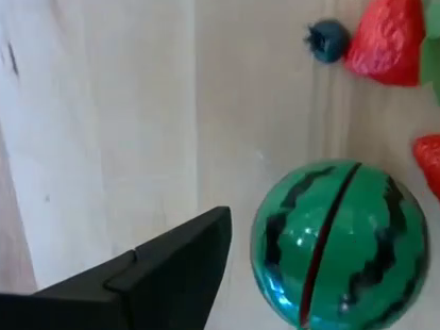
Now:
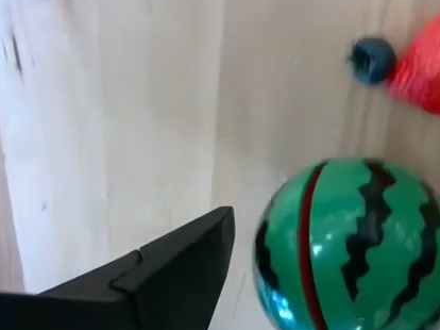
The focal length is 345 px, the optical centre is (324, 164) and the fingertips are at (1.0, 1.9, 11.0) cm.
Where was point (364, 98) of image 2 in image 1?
[325, 76]
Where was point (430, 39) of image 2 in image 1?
[372, 17]
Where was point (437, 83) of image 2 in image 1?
[380, 55]
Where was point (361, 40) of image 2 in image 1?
[317, 24]
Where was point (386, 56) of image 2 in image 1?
[339, 36]
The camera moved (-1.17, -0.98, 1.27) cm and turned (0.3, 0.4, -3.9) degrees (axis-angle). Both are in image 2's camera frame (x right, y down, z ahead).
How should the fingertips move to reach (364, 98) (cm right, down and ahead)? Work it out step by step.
Same point in image 1: (325, 76)
Lens distortion: small
Corrected for the turn = (325, 76) rotated by (-0.3, -0.4, 3.9) degrees = (329, 78)
Shift in x = 329 - 364 = -35 px
Pixels from centre = 329 - 324 = 5 px
Depth = (focal length * move right - pixels from centre * move ahead) / shift = (345 * (-1.17) - 5 * 1.27) / (-35) = (-403.65 - 6.35) / (-35) = -410 / (-35) = 11.7 cm
Right of the camera = (x - centre x) * depth / focal length = (364 - 324) * 11.7 / 345 = 1.4 cm
Down from the camera = (y - centre y) * depth / focal length = (98 - 164) * 11.7 / 345 = -2.2 cm
From the fingertips = (right, down, depth) - fingertips = (1.4, -2.2, 11.7) - (1.0, 1.9, 11.0) = (0.4, -4.1, 0.7) cm
Is that point where the fingertips would close? no
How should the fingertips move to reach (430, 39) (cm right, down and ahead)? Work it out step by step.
Same point in image 1: (372, 17)
Lens distortion: small
Corrected for the turn = (372, 17) rotated by (-0.3, -0.4, 3.9) degrees = (379, 23)
Shift in x = 379 - 430 = -51 px
Pixels from centre = 379 - 324 = 55 px
Depth = (focal length * move right - pixels from centre * move ahead) / shift = (345 * (-1.17) - 55 * 1.27) / (-51) = (-403.65 - 69.85) / (-51) = -473.5 / (-51) = 9.3 cm
Right of the camera = (x - centre x) * depth / focal length = (430 - 324) * 9.3 / 345 = 2.9 cm
Down from the camera = (y - centre y) * depth / focal length = (39 - 164) * 9.3 / 345 = -3.4 cm
From the fingertips = (right, down, depth) - fingertips = (2.9, -3.4, 9.3) - (1.0, 1.9, 11.0) = (1.9, -5.3, -1.7) cm
Is that point where the fingertips would close? no
